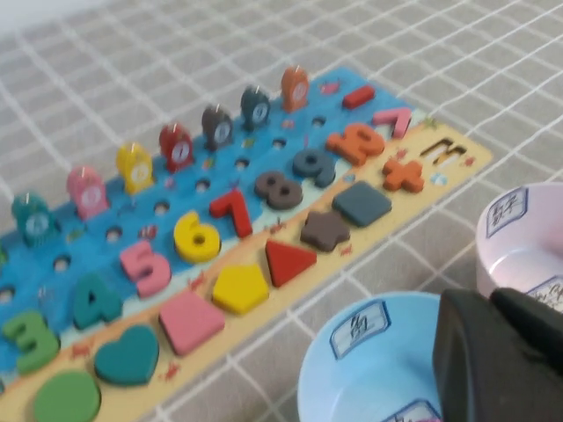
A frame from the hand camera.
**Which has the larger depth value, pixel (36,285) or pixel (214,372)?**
pixel (36,285)

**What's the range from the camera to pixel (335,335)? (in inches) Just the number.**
11.4

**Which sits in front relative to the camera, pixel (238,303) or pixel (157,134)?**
pixel (238,303)

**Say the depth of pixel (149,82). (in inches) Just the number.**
21.5

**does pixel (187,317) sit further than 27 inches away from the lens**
no

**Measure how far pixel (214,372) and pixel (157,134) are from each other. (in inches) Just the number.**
9.9

